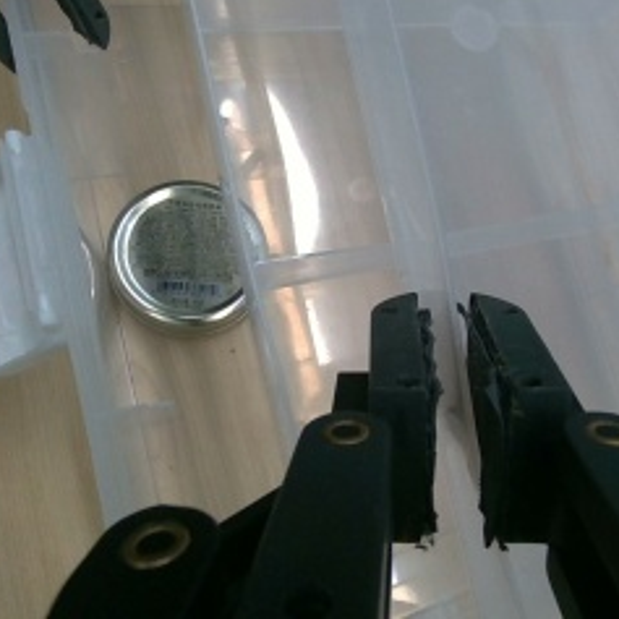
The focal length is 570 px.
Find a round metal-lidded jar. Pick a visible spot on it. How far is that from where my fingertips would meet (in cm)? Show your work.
Where the fingertips would meet: pixel (438, 338), depth: about 11.2 cm
Round metal-lidded jar: pixel (173, 259), depth: about 24.6 cm
Forward = object depth - fingertip depth = 24.6 - 11.2 = 13.4 cm
Right of the fingertips: about -10.4 cm
Down from the fingertips: about -2.6 cm
Total distance = sqrt(forward^2 + right^2 + down^2) = sqrt(13.4^2 + (-10.4)^2 + (-2.6)^2) = 17.2 cm
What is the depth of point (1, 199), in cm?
18.9
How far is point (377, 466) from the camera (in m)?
0.065
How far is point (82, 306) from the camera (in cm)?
17.2
